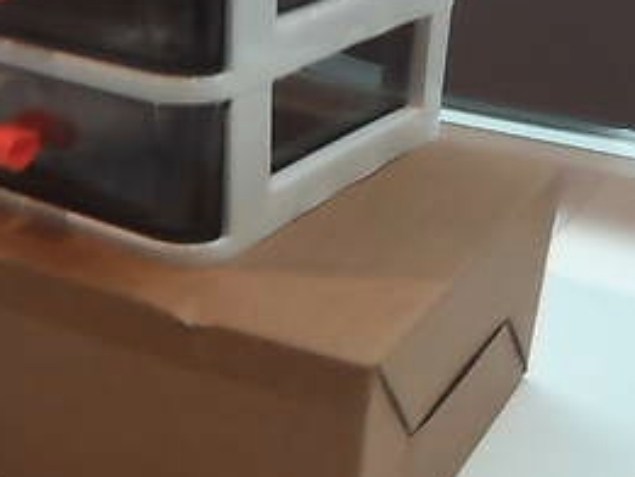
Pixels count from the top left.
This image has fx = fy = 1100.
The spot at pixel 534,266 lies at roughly 16 in from the camera.
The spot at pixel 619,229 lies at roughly 23 in from the camera.
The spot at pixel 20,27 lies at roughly 12 in from the camera.
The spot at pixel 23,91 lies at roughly 13 in from the camera.
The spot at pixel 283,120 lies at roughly 14 in from the camera.
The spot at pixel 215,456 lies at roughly 12 in from the camera.
